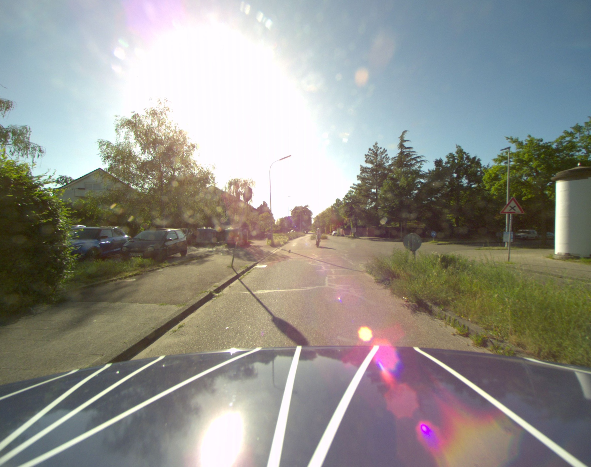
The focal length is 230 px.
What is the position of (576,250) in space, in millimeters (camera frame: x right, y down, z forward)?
(12385, 770, 9804)

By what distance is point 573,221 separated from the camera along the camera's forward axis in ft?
32.3

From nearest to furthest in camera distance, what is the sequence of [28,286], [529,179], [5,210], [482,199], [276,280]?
[5,210], [28,286], [276,280], [529,179], [482,199]

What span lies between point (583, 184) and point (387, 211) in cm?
2483

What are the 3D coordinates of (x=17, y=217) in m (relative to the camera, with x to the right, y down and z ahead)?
(-4.94, -0.29, 4.15)

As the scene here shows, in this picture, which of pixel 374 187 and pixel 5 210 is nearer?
pixel 5 210

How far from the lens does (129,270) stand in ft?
25.4

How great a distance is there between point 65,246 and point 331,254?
1305 cm

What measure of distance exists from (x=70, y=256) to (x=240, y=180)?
20.3 m

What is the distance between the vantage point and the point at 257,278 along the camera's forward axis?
8158mm

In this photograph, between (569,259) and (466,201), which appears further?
(466,201)

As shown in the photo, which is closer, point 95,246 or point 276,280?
point 276,280

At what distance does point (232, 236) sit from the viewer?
20.5m

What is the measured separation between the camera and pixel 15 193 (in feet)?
14.0

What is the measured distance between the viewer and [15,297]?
4.01m

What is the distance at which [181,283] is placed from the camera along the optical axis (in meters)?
6.81

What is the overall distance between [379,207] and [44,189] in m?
42.3

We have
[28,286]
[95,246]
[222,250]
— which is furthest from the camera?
[222,250]

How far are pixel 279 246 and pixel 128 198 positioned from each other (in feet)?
46.6

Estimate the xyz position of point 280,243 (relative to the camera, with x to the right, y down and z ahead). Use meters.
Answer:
(-1.50, 0.96, 22.82)

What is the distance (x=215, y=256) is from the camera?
13561 mm

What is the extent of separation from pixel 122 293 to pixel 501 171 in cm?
3060

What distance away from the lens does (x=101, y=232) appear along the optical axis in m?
9.97
